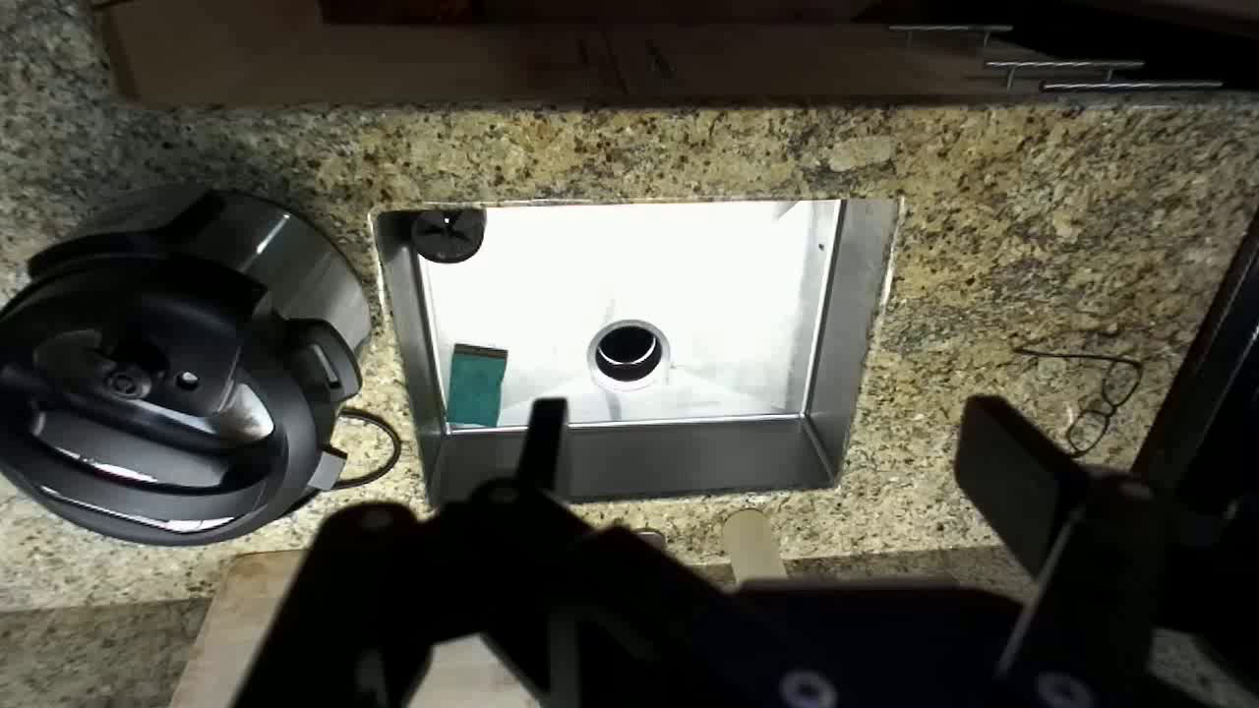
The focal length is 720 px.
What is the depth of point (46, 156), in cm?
56.8
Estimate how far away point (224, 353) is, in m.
0.453
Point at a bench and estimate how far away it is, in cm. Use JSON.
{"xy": [1033, 246], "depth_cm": 75.5}
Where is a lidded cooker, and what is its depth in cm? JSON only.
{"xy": [148, 392], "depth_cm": 44.0}
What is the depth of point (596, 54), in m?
0.887
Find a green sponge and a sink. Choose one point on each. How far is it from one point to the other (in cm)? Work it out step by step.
Green sponge: pixel (478, 385), depth ≈ 91.9 cm
Sink: pixel (709, 456), depth ≈ 97.9 cm
Offset across the image ≈ 31.6 cm
Depth offset = 97.9 - 91.9 = 6.0 cm
Total distance = √(offset across the image² + depth offset²) = √(31.6² + 6.0²) = 32.2 cm
